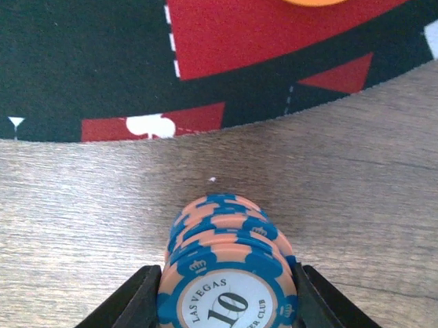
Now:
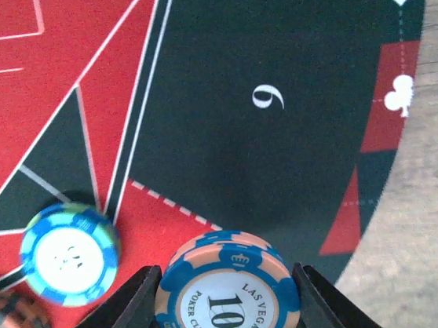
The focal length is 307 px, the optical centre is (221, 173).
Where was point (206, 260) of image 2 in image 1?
moved
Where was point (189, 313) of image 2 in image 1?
moved
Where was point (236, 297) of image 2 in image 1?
moved
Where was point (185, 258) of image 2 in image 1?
moved
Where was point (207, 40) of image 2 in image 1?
out of view
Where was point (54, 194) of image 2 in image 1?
out of view
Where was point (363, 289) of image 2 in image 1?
out of view
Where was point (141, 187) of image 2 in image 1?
out of view
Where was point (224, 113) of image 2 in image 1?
out of view
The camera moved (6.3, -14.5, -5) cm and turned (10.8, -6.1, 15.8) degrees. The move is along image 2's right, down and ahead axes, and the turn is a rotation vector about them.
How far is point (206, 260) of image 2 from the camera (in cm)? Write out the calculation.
Match in image 1: it moved, so can't triangulate
Depth: about 8.1 cm
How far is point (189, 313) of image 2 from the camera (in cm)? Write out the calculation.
Match in image 1: it moved, so can't triangulate
Depth: about 8.5 cm
